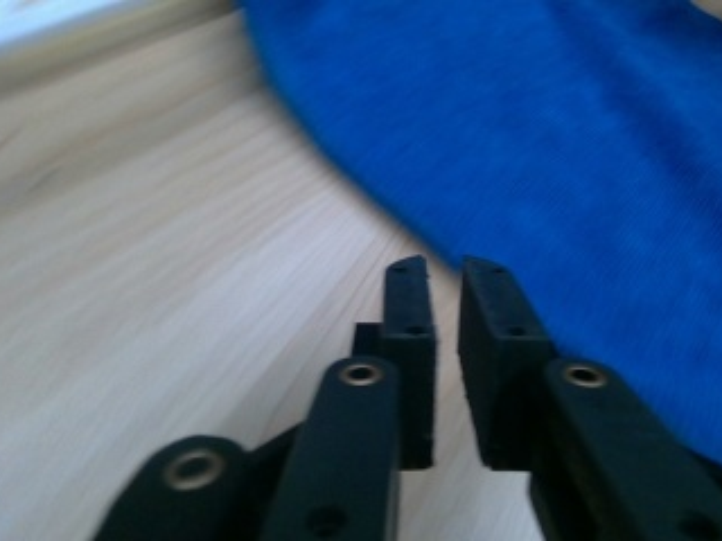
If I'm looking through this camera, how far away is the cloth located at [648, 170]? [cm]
20.1

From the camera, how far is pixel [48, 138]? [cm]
16.7

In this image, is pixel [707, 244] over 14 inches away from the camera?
no

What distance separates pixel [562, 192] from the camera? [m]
0.186

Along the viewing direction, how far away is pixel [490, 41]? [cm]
23.5

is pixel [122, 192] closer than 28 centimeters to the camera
yes

